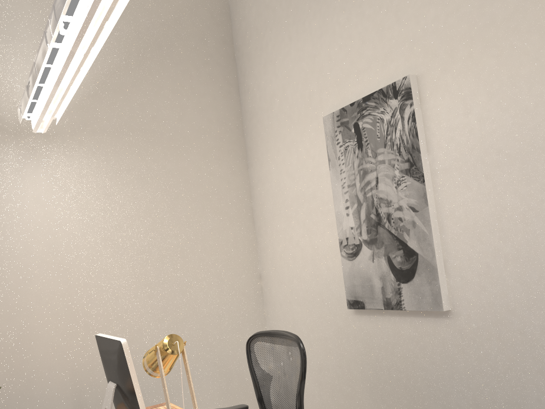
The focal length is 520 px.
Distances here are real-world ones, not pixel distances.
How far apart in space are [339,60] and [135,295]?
204 cm

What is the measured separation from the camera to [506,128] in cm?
224

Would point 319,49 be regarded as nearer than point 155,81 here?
Yes

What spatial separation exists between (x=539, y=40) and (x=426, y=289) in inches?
48.1

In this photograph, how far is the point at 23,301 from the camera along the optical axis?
3.20m

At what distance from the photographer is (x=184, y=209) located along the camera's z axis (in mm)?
3841

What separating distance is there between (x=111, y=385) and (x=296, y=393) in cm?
90

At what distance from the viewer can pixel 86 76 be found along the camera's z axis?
11.9ft

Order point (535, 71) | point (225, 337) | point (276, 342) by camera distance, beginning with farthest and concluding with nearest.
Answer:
point (225, 337) → point (276, 342) → point (535, 71)

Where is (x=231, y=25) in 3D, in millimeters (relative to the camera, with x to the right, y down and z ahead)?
(-331, -1457, 4299)

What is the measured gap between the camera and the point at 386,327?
9.55 feet

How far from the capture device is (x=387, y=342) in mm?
2907

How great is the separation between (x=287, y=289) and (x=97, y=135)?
1.71m

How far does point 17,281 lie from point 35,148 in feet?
2.79

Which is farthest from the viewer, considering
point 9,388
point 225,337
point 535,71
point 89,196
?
point 225,337

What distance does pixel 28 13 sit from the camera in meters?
3.49

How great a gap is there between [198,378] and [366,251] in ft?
5.29

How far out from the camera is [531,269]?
216 cm

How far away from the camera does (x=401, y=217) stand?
2714 mm

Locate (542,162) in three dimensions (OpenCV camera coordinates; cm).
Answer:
(109, -17, 211)

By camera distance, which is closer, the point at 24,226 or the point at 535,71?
the point at 535,71

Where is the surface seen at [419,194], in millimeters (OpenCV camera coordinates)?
(733, -51, 2607)
